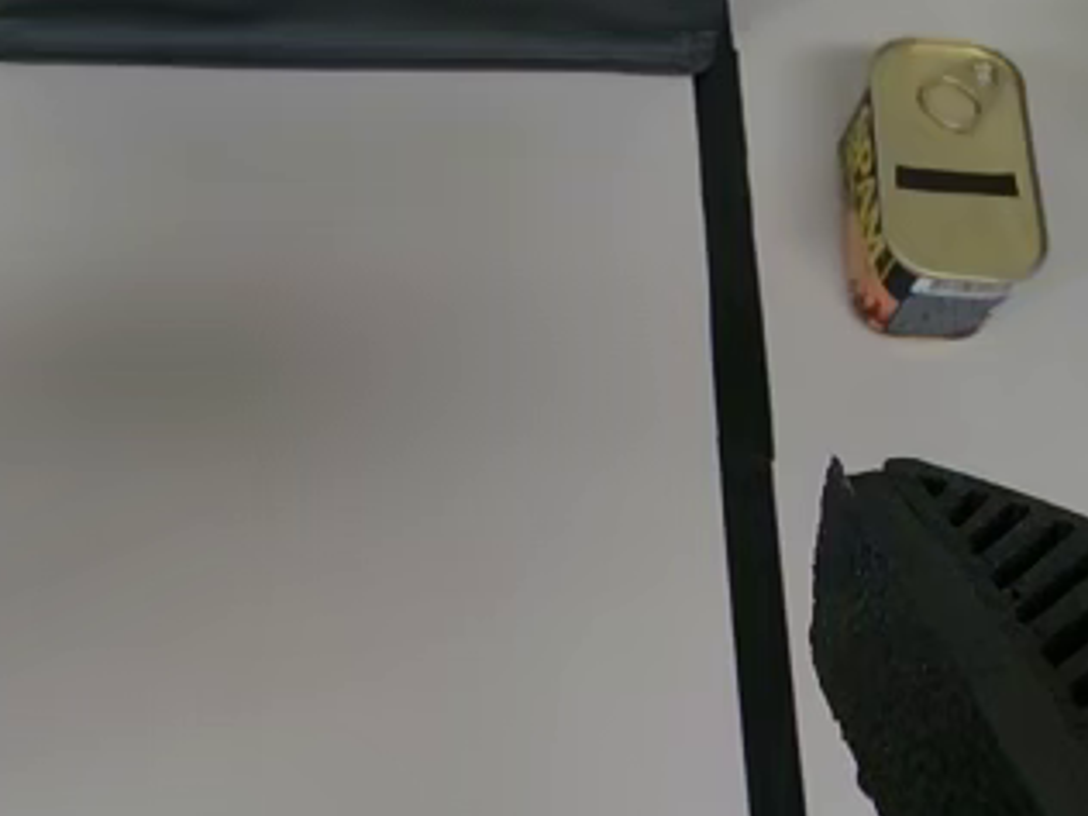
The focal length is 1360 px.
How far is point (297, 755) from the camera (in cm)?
42.5
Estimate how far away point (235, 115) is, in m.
0.526
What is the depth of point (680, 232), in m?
0.509
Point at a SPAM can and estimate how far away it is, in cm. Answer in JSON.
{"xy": [941, 160], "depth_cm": 47.0}
